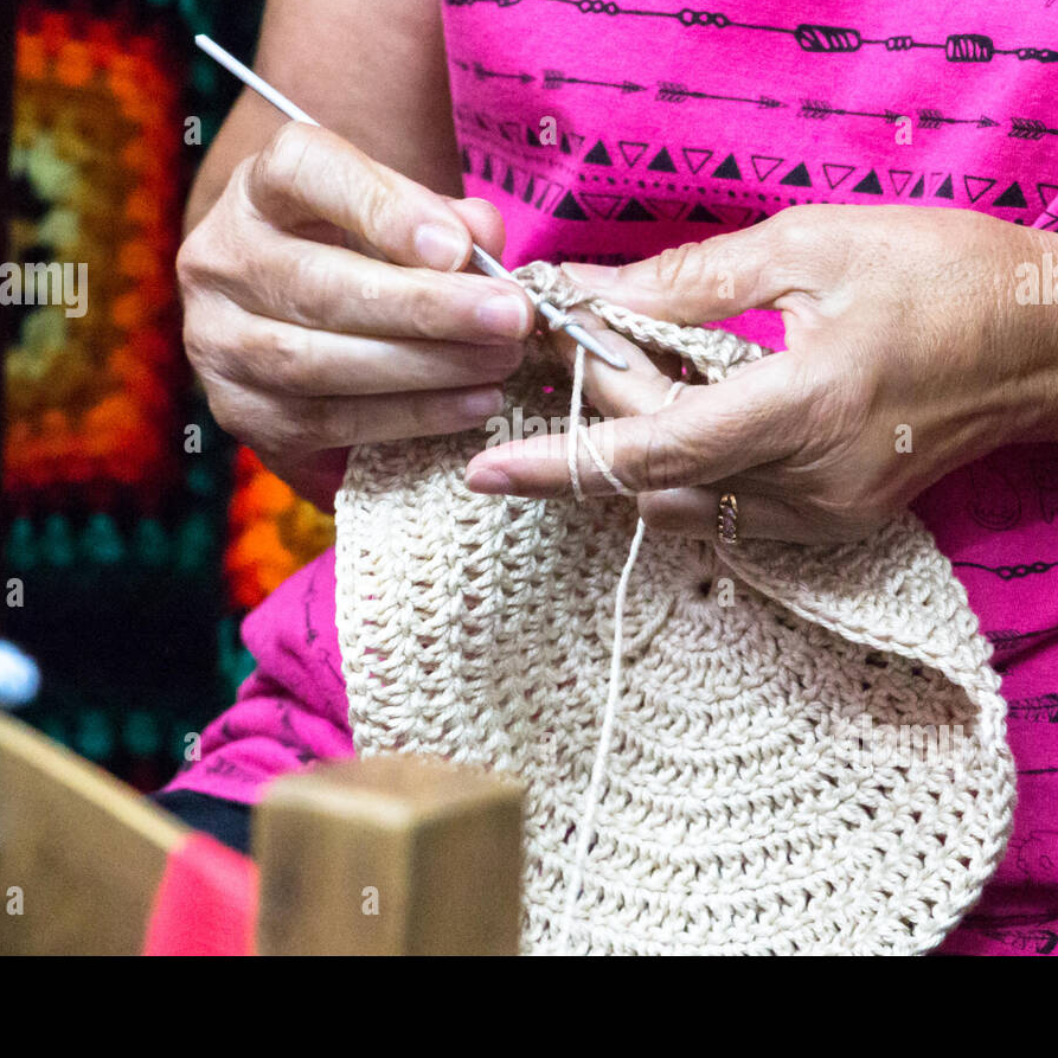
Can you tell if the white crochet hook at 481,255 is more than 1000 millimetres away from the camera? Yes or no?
no
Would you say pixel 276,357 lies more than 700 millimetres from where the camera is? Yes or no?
no
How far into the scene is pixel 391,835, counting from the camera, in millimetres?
About 275 millimetres.
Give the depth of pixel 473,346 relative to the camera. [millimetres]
Looks like 452 millimetres.
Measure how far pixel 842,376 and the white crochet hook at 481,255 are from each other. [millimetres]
It's about 98 millimetres.
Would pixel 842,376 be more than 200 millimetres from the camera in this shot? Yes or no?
yes
